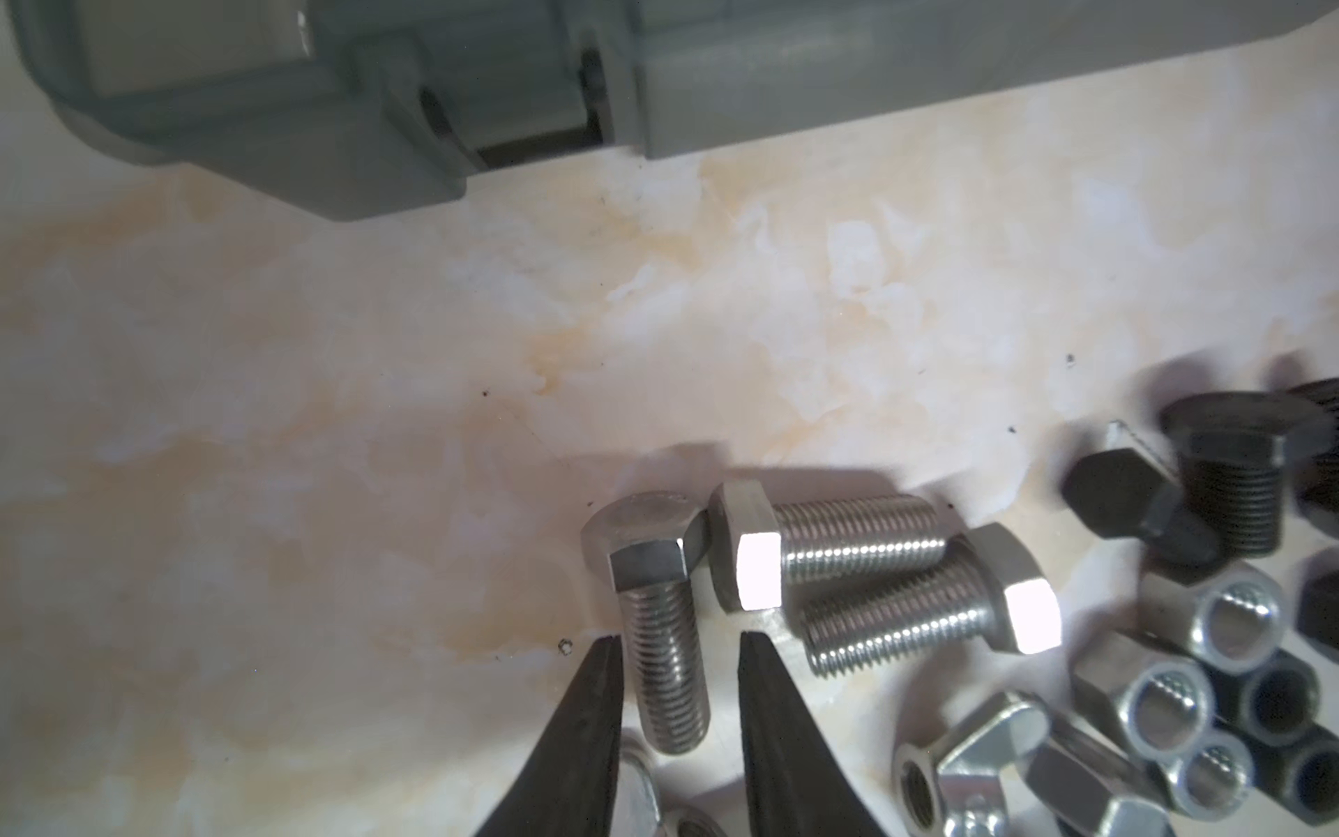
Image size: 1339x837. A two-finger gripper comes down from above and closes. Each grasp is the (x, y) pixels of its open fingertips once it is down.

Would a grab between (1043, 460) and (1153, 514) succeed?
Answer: Yes

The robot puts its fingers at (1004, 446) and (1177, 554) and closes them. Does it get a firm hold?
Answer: Yes

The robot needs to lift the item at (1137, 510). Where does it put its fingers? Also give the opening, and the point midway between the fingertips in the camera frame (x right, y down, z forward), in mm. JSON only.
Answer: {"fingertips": [[1024, 442], [1170, 536]], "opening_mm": 45, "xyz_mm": [102, 21, 113]}

